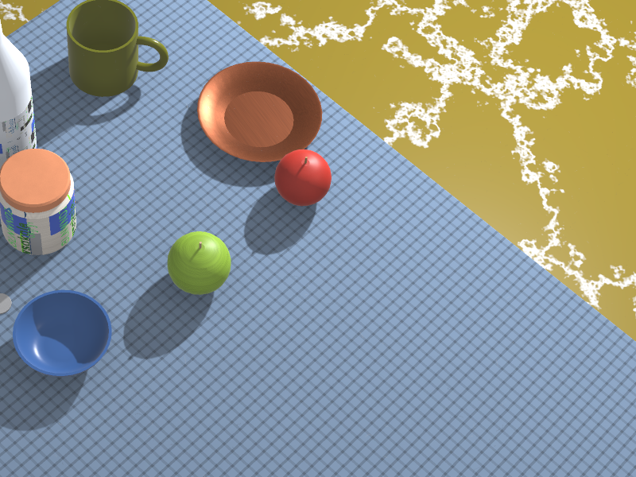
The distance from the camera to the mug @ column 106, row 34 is 1.75 meters.
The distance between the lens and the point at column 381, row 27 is 2.78 meters.
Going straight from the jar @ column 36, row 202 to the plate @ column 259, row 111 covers 0.32 meters.
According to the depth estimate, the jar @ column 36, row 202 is 1.52 meters from the camera.
